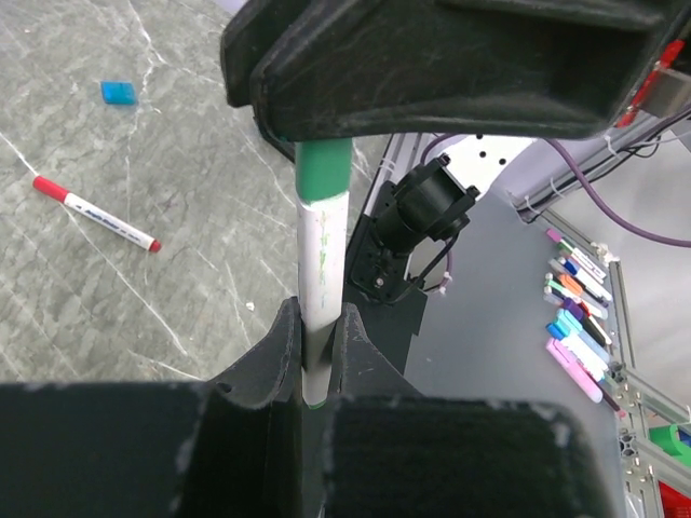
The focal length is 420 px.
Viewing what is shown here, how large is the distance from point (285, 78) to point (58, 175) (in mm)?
434

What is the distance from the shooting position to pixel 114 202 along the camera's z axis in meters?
0.419

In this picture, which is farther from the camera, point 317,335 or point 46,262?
point 46,262

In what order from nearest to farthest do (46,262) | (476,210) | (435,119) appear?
(435,119), (46,262), (476,210)

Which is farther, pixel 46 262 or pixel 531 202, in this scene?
pixel 531 202

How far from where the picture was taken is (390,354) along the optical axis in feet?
1.612

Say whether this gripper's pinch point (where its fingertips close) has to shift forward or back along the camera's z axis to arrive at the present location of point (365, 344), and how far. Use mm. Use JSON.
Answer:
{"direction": "back", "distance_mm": 47}

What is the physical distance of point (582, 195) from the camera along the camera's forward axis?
86.9cm

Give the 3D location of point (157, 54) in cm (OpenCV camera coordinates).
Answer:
(-24.1, -26.7, 53.9)

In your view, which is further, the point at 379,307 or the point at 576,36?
the point at 379,307

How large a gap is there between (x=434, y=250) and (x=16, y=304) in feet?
1.590

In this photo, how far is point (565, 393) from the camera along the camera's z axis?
616 millimetres

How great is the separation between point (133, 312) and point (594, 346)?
68.5 cm

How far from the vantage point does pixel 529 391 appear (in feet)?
1.904

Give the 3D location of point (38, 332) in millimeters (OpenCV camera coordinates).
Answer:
(-247, 58, 338)

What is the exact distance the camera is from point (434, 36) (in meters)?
0.072

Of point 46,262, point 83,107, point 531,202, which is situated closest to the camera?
point 46,262

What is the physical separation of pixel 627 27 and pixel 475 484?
9.0 cm

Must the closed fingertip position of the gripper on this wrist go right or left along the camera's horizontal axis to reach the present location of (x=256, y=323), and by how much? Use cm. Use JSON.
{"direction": "left", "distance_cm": 8.4}

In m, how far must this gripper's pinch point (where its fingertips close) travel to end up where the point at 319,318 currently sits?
0.027

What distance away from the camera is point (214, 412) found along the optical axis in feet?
0.135

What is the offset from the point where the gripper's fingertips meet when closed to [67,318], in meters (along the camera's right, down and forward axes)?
(-0.227, 0.030, 0.203)

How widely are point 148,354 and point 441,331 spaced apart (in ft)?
1.146

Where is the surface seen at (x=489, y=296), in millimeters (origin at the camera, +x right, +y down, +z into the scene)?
(218, 52, 633)

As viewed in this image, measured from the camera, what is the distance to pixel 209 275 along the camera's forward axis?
433 mm

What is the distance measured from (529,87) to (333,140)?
43mm

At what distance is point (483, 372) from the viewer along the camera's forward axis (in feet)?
1.813
